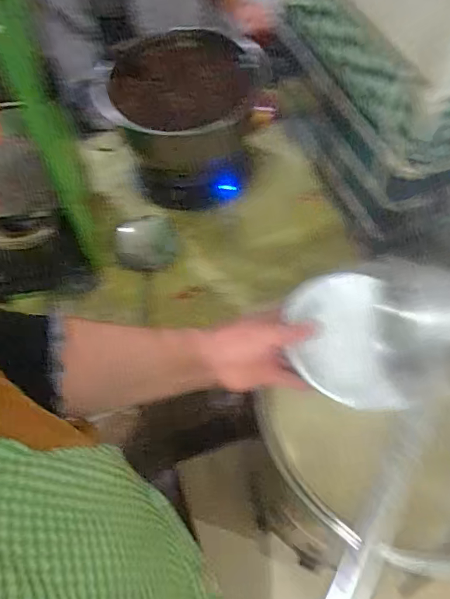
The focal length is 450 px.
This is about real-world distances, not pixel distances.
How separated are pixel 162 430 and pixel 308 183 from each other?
0.609 meters

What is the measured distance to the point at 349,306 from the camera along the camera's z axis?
53.6cm

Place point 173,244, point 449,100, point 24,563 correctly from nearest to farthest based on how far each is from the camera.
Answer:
point 24,563, point 449,100, point 173,244

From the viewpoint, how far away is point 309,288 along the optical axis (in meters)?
0.533

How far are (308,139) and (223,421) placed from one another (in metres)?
0.618

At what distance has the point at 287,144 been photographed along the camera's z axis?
0.997m

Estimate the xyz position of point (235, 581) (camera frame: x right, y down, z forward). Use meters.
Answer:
(0.020, 0.512, 0.800)

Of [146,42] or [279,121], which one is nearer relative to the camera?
[146,42]

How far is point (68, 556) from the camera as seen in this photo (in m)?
0.226

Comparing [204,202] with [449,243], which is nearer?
[449,243]

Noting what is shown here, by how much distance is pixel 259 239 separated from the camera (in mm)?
855

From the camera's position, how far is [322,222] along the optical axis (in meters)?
0.864

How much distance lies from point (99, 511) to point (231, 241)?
2.132ft

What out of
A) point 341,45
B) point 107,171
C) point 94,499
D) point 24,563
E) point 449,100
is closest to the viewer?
point 24,563

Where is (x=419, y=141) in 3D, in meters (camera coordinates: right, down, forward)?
(0.261, -0.211, 0.628)

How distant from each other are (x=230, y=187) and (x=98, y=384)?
1.860 ft

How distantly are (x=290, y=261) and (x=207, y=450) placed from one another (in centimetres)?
44.6

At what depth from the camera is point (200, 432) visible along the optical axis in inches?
38.61

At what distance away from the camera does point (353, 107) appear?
765mm

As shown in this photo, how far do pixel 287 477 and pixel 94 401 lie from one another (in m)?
0.228

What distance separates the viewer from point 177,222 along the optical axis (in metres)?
0.876

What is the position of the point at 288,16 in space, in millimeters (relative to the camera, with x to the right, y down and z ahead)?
(109, -484, 810)

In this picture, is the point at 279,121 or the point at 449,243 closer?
the point at 449,243
